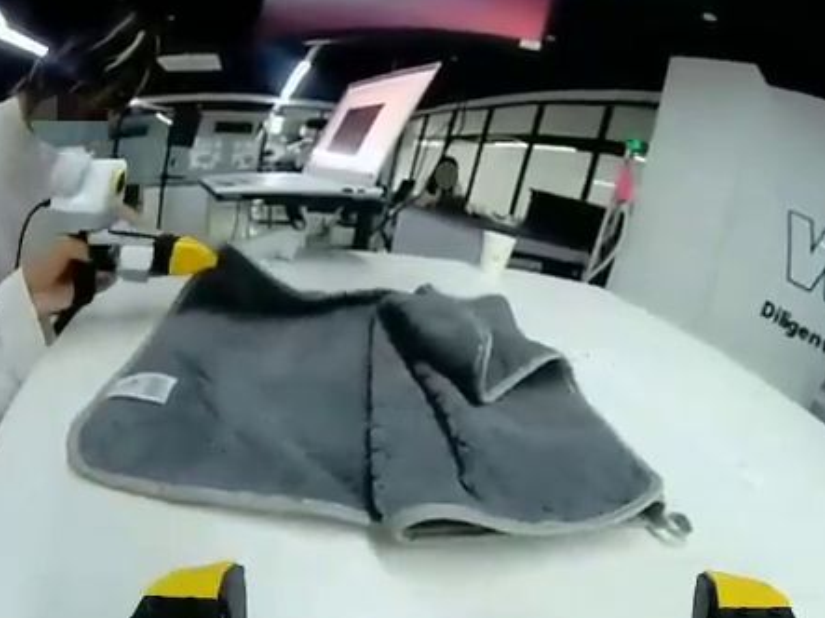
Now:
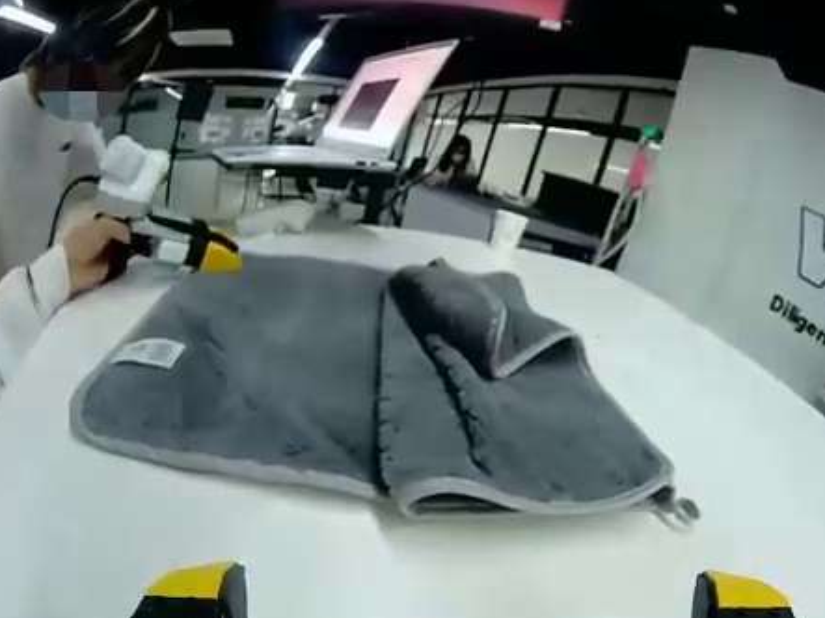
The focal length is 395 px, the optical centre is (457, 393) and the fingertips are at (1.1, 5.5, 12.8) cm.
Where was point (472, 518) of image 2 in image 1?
[463, 542]
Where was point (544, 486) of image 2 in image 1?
[534, 508]
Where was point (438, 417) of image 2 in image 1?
[428, 444]
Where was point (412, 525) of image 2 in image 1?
[405, 550]
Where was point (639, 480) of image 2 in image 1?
[629, 497]
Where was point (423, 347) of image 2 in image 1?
[413, 374]
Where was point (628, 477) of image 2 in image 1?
[618, 495]
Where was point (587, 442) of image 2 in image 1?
[576, 462]
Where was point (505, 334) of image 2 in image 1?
[492, 359]
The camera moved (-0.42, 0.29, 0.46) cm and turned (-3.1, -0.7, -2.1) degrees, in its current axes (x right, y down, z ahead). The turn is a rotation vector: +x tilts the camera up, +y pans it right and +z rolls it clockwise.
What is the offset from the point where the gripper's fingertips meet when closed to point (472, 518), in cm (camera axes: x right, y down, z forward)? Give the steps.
In image 1: (463, 542)
Lens distortion: small
Without the rotation = (463, 542) rotated by (3.1, 0.7, 2.1) degrees = (463, 518)
Shift in x = 463 - 472 = -9 px, too small to triangulate
Depth by eye ~ 18.1 cm
Right of the camera ~ 0.7 cm
Down from the camera ~ 5.9 cm
From the fingertips = (right, down, depth) - fingertips = (0.7, 5.9, 18.1) - (1.1, 5.5, 12.8) = (-0.4, 0.4, 5.3) cm
Between the fingers? no
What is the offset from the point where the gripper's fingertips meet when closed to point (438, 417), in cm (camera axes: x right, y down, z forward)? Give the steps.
In image 1: (428, 444)
Lens distortion: small
Without the rotation = (428, 444) rotated by (3.1, 0.7, 2.1) degrees = (432, 421)
Shift in x = 432 - 438 = -6 px, too small to triangulate
Depth by eye ~ 21.1 cm
Right of the camera = (x - centre x) * depth / focal length = (438 - 457) * 21.1 / 395 = -1.0 cm
Down from the camera = (y - centre y) * depth / focal length = (417 - 393) * 21.1 / 395 = 1.3 cm
From the fingertips = (right, down, depth) - fingertips = (-1.0, 1.3, 21.1) - (1.1, 5.5, 12.8) = (-2.1, -4.2, 8.3) cm
Between the fingers? no
